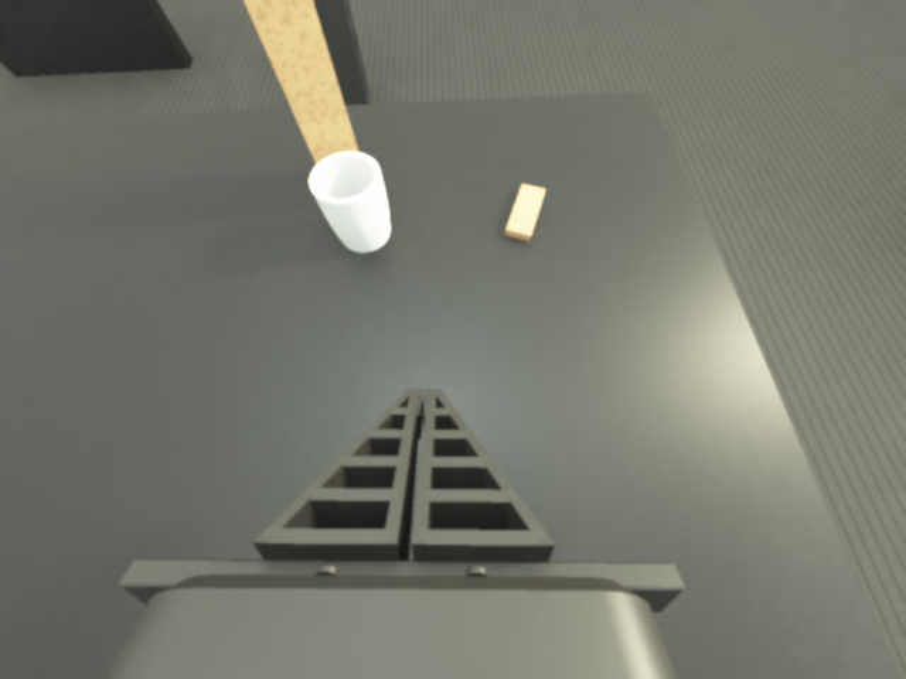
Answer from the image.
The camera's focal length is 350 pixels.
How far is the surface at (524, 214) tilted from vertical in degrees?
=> 90
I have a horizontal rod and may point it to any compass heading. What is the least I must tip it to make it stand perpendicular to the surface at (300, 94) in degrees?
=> 0
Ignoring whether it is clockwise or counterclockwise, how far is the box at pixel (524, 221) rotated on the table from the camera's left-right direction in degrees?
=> 71
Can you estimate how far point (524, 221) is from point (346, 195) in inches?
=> 5.5
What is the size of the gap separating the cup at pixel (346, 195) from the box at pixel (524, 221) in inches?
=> 3.6
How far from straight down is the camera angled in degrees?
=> 24
